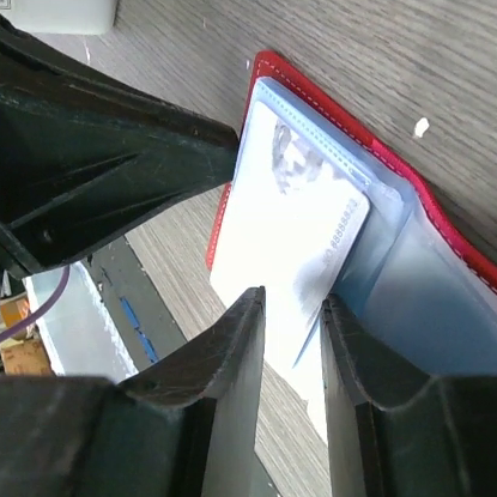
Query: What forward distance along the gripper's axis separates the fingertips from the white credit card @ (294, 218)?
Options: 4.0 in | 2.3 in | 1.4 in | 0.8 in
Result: 0.8 in
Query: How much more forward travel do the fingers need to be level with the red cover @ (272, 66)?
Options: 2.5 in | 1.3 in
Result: 2.5 in
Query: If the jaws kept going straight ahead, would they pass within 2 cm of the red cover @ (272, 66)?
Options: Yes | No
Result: No
